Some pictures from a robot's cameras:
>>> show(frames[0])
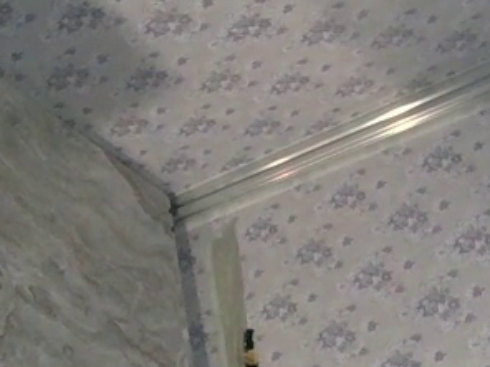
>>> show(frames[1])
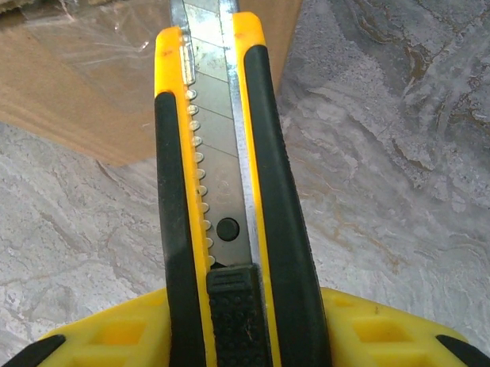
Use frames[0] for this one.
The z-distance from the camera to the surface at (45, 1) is 60.8cm.
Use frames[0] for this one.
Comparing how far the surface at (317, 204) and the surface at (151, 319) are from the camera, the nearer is the surface at (151, 319).
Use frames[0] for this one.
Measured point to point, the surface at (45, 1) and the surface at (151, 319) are 36.0cm apart.
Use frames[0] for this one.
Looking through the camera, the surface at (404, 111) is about 85.7cm away.
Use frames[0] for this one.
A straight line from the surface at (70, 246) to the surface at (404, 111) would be 46.5cm long.
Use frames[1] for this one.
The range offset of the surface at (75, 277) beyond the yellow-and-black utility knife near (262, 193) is 16.7cm.
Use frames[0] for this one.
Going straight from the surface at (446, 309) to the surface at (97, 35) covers 49.9cm.
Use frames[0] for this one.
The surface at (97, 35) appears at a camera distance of 65.9cm.
